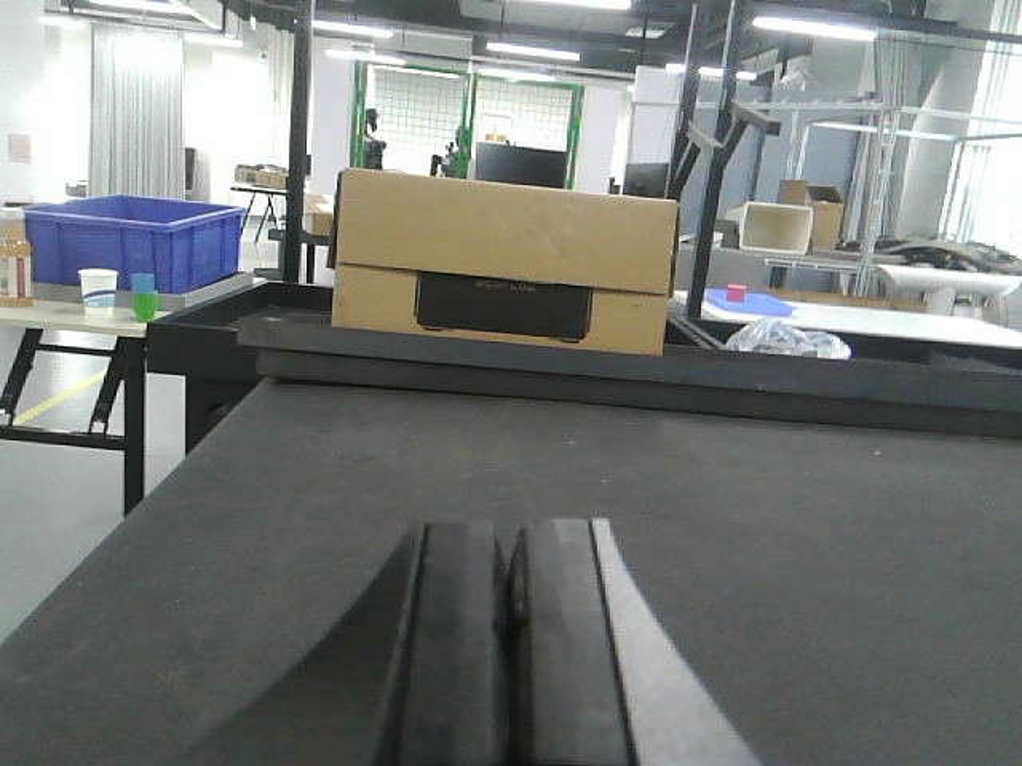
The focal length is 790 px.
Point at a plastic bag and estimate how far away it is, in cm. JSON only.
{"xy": [768, 335], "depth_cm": 189.6}
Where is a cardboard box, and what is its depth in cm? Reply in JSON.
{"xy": [441, 256], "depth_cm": 107.7}
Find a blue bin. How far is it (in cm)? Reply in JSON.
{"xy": [186, 243], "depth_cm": 171.1}
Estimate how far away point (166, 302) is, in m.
1.636
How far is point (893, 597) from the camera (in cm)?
63.6
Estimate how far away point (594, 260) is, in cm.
108.6
